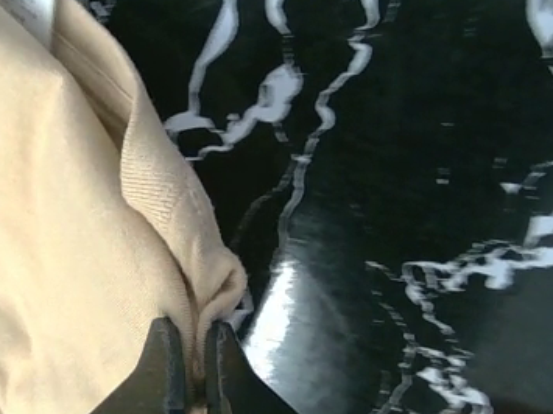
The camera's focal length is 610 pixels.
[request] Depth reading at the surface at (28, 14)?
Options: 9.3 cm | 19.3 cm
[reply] 19.3 cm
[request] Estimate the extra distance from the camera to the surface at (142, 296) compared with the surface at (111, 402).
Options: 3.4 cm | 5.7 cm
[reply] 5.7 cm
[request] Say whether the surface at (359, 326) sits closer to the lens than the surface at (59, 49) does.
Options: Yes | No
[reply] No
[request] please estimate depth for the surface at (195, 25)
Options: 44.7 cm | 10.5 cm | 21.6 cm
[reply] 21.6 cm
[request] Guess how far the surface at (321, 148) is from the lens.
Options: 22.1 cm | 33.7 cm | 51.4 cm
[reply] 22.1 cm
